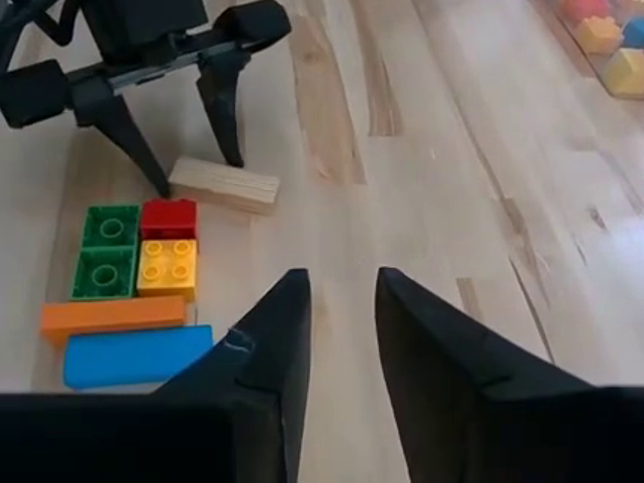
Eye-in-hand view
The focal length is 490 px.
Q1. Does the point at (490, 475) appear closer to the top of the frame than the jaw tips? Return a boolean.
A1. false

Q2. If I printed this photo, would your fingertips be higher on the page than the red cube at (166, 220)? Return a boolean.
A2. false

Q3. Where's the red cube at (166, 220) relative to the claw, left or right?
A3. left

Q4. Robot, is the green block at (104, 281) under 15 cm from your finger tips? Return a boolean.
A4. false

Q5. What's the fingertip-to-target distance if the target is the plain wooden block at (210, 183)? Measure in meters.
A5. 0.235

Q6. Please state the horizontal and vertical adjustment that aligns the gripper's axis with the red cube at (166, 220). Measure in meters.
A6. 0.092 left / 0.050 down

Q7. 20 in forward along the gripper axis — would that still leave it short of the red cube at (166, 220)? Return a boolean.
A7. false

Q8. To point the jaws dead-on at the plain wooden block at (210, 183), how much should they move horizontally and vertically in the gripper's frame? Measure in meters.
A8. 0.075 left / 0.042 down

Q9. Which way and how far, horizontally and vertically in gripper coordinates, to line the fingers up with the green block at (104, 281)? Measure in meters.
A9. 0.125 left / 0.079 down

